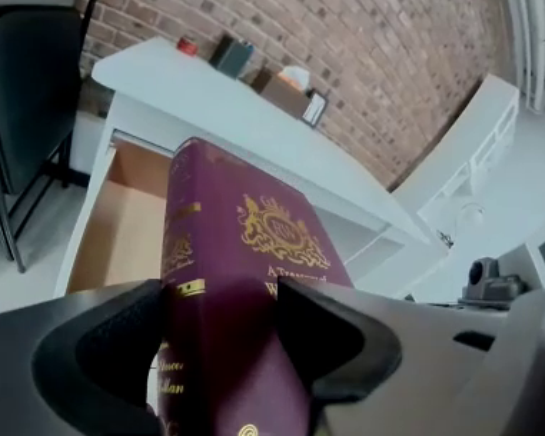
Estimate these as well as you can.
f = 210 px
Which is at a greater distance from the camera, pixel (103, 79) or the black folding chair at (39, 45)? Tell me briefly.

The black folding chair at (39, 45) sits farther back.

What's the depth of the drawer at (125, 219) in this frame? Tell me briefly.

That's 32.7 cm.

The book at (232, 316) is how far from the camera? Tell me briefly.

Roughly 11.0 cm.

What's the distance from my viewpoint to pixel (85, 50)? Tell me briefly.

Looks like 39.8 cm.

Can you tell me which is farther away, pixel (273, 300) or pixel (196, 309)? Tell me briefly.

Pixel (273, 300) lies farther out.

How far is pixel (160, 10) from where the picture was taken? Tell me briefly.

That's 41.3 cm.

